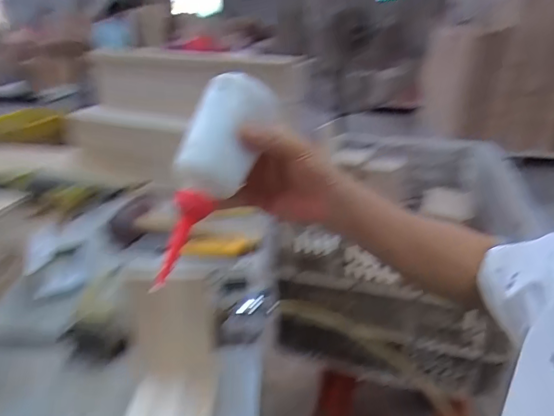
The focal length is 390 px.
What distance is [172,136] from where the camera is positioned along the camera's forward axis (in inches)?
34.38

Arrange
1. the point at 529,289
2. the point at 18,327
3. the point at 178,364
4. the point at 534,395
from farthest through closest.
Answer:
the point at 18,327, the point at 178,364, the point at 529,289, the point at 534,395

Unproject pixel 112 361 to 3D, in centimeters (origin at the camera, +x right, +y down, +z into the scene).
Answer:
(-20.1, 18.8, 47.3)

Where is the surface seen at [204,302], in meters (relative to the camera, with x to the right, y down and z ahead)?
(-0.103, 0.134, 0.549)

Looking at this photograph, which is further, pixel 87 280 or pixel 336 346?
pixel 336 346

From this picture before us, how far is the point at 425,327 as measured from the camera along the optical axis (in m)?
0.636

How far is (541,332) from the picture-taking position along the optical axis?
0.265 m

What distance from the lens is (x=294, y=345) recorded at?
2.460 ft

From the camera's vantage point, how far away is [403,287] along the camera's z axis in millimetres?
616

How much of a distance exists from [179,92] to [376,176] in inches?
20.56

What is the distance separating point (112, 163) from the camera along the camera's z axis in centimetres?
94.4

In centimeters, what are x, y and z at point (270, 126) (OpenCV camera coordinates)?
(-0.6, -6.7, 31.8)

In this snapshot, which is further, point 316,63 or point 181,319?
point 316,63

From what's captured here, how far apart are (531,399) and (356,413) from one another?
788mm

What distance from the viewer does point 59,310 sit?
0.574 meters

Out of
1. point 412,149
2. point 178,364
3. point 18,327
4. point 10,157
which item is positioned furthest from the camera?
point 10,157

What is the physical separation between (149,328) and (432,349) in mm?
454

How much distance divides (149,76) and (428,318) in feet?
2.527

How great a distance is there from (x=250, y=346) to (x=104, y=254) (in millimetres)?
327

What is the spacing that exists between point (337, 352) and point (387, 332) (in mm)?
143

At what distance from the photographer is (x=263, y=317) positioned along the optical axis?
0.534m

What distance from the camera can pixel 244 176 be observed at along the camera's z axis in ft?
1.054

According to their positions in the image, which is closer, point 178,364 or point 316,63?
point 178,364
